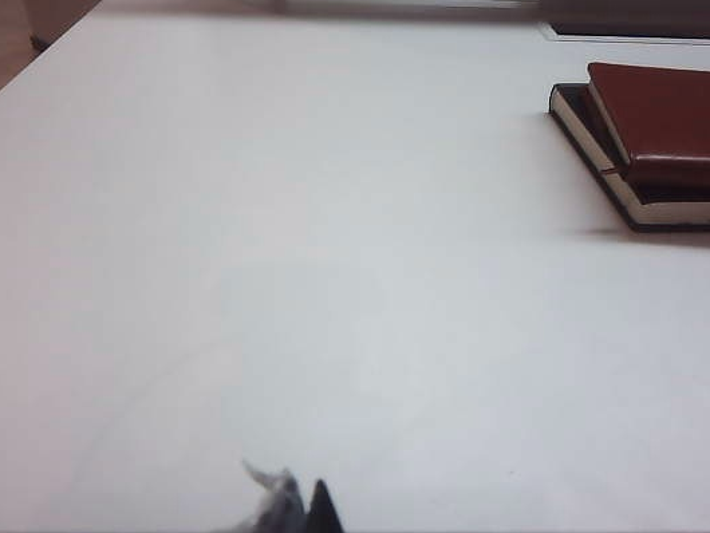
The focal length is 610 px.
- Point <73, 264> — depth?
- About 13.1 inches from the camera.
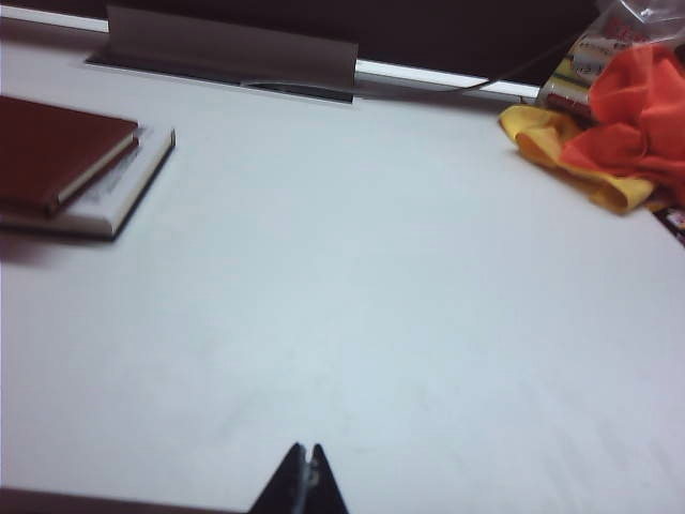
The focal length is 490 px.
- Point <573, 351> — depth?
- About 14.7 inches from the camera.
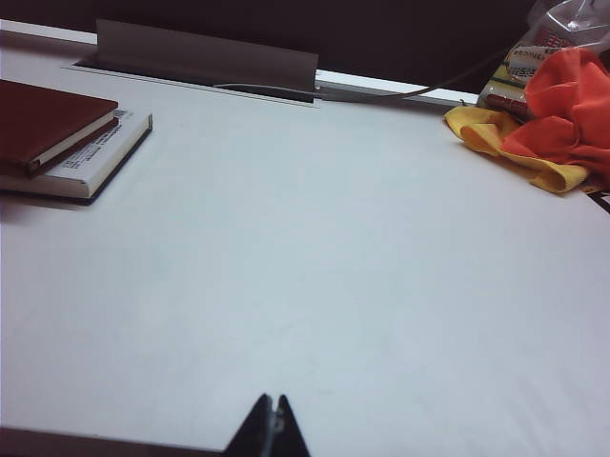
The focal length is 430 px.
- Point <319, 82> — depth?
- About 30.6 inches from the camera.
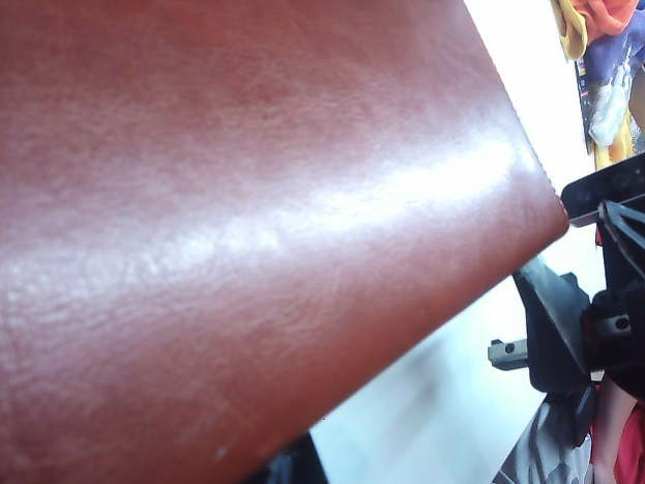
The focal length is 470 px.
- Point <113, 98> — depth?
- About 3.5 inches from the camera.
